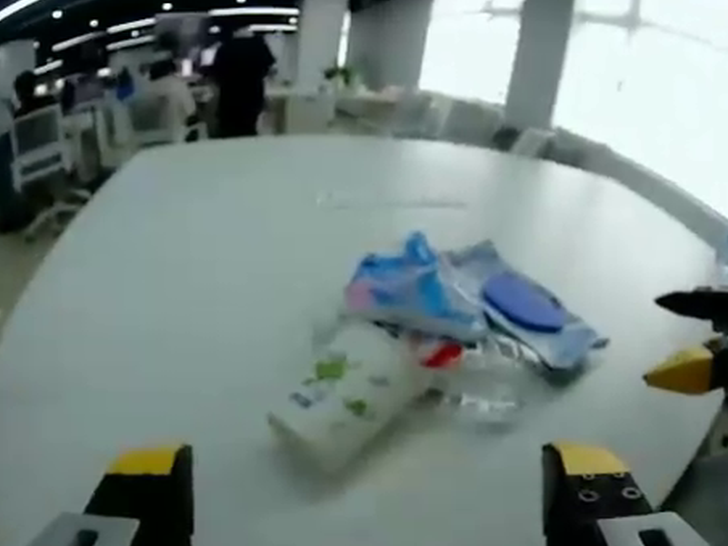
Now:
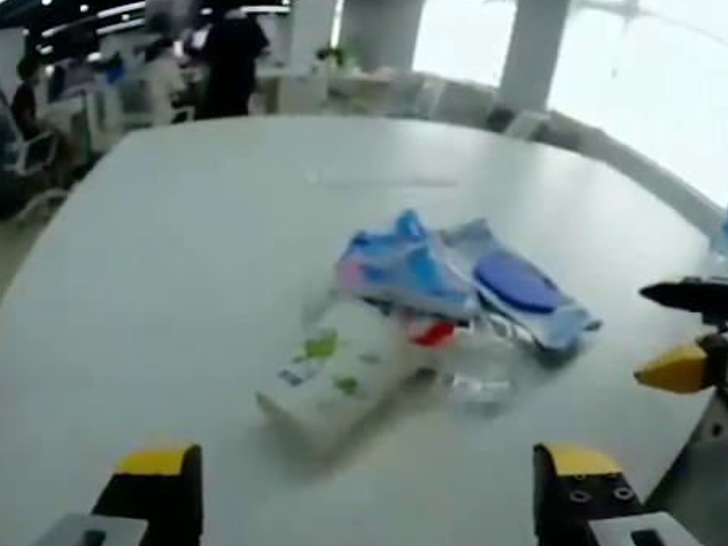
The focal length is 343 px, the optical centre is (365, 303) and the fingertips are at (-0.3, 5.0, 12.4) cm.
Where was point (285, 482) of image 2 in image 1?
[295, 499]
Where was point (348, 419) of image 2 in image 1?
[358, 439]
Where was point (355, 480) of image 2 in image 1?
[363, 498]
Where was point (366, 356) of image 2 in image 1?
[375, 378]
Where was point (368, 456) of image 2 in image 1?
[377, 475]
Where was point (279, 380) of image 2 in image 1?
[290, 403]
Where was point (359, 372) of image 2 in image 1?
[369, 394]
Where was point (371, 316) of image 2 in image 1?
[380, 339]
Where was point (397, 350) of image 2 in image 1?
[405, 372]
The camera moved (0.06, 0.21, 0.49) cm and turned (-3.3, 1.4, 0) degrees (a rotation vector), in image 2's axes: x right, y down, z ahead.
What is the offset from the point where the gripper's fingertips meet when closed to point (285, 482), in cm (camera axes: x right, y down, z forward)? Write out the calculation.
In image 1: (295, 499)
Lens distortion: too large to triangulate
Depth ≈ 18.5 cm
Right of the camera ≈ -4.8 cm
Down from the camera ≈ 10.9 cm
Offset = (right, down, depth) − fingertips = (-4.8, 10.9, 18.5) − (-0.3, 5.0, 12.4) = (-4.5, 5.9, 6.1) cm
Between the fingers? no
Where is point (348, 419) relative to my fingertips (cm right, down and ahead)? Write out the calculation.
In image 1: (358, 439)
Lens distortion: small
Corrected for the turn = (358, 439) rotated by (3.3, -1.4, 0) degrees = (350, 417)
Shift in x = 350 − 348 = 2 px, too small to triangulate
Depth ≈ 18.6 cm
Right of the camera ≈ -0.9 cm
Down from the camera ≈ 6.6 cm
Offset = (right, down, depth) − fingertips = (-0.9, 6.6, 18.6) − (-0.3, 5.0, 12.4) = (-0.6, 1.6, 6.2) cm
Between the fingers? no
